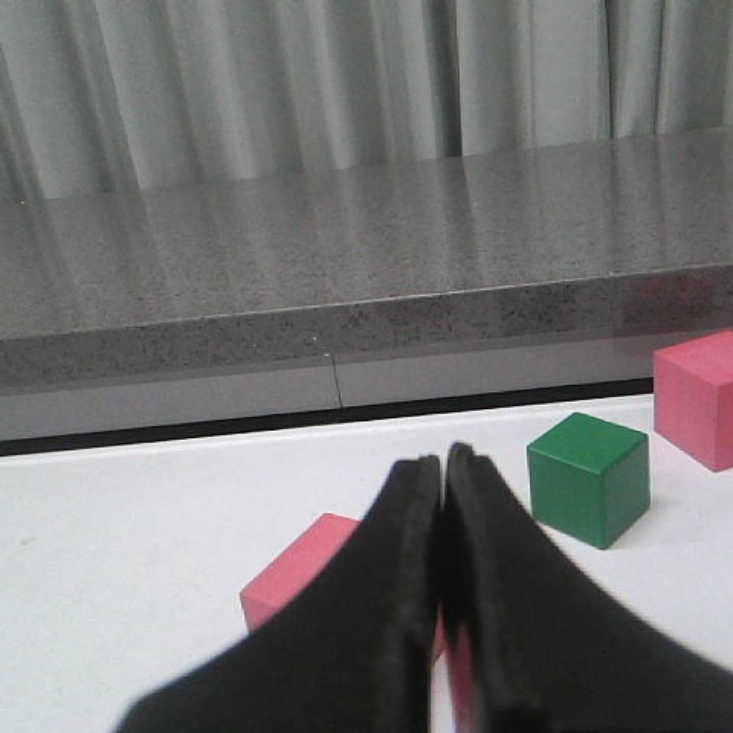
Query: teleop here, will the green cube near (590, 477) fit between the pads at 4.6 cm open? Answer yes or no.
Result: no
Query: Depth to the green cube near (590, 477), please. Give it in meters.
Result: 0.391 m
